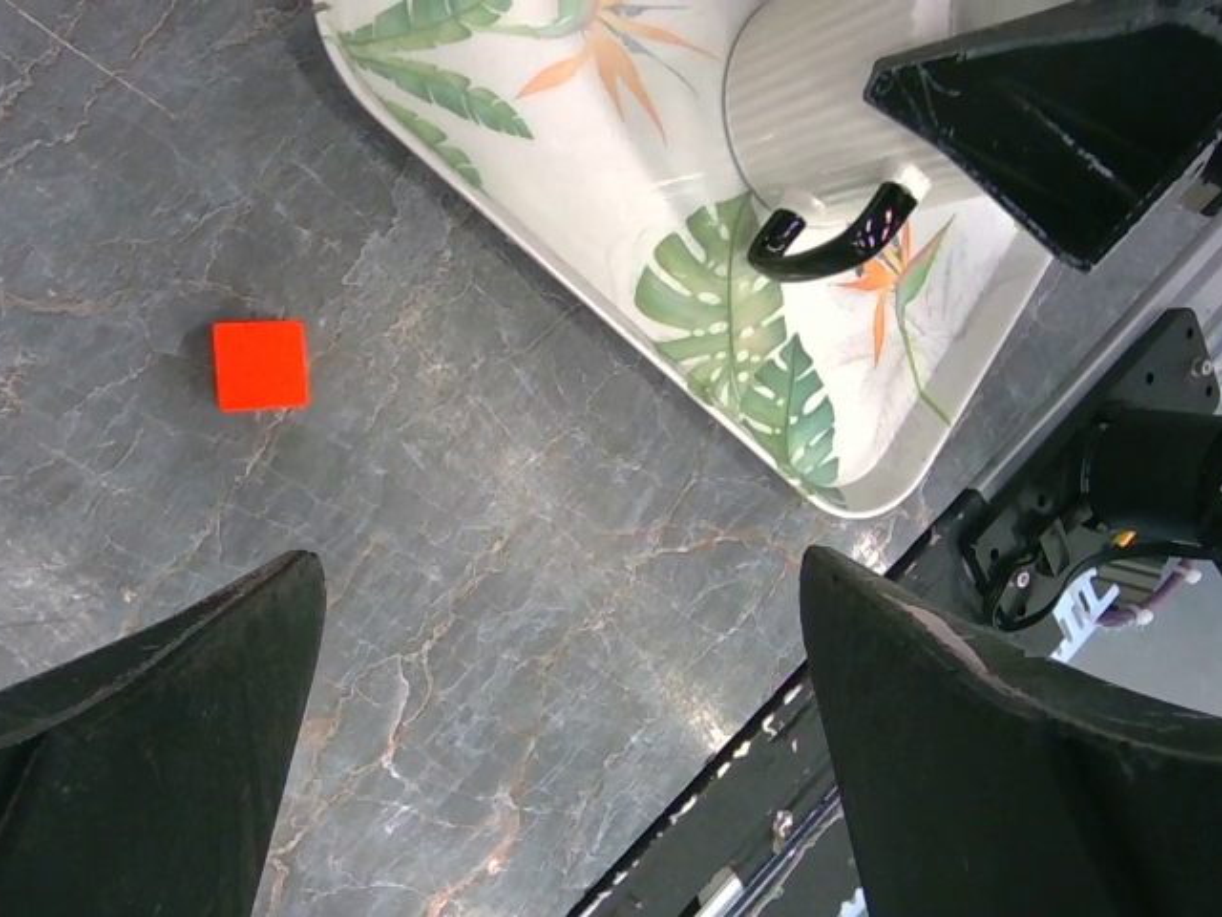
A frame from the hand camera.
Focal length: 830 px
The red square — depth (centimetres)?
around 23.4 centimeters
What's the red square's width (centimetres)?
around 2.4 centimeters
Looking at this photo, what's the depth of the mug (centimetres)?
around 27.3 centimeters
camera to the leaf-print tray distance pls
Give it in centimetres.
around 28.1 centimeters
